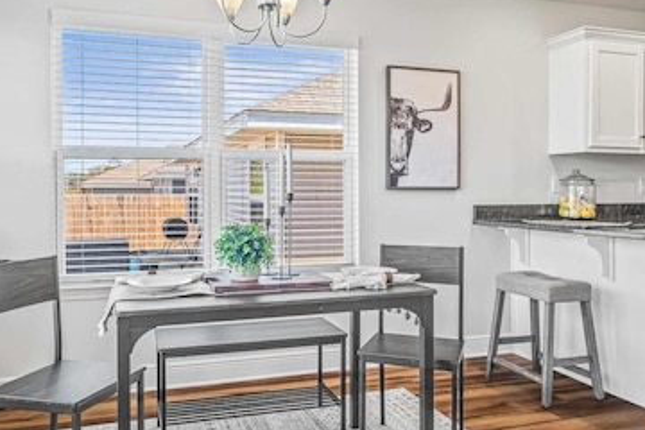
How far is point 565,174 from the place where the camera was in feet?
15.3

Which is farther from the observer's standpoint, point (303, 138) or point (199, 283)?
point (303, 138)

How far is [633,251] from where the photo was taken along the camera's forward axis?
3417 millimetres

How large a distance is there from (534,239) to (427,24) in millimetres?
1593

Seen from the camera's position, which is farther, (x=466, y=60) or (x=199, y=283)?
(x=466, y=60)

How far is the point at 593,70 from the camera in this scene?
4238 millimetres

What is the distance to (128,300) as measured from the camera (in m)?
2.16

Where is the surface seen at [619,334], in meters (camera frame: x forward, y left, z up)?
(3.53, -1.62, -0.65)

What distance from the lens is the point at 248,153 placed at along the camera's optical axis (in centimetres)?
377

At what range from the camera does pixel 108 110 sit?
345 cm

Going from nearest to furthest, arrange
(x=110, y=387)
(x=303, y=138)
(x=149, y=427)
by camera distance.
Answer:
(x=110, y=387)
(x=149, y=427)
(x=303, y=138)

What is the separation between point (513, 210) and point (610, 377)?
1310mm

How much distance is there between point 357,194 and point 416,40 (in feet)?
3.65

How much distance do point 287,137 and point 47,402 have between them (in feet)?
7.48

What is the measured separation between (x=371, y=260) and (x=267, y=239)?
5.68 feet

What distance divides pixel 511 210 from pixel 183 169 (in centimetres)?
232

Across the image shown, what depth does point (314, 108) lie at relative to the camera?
154 inches

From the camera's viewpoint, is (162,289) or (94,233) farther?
(94,233)

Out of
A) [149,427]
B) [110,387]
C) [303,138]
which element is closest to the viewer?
[110,387]

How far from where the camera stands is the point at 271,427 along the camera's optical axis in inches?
119

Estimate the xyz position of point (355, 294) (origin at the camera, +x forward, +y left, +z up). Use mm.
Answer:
(2299, -117, -291)

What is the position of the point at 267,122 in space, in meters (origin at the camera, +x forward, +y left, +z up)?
(3.82, 0.34, 0.57)

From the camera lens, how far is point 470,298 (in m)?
4.35
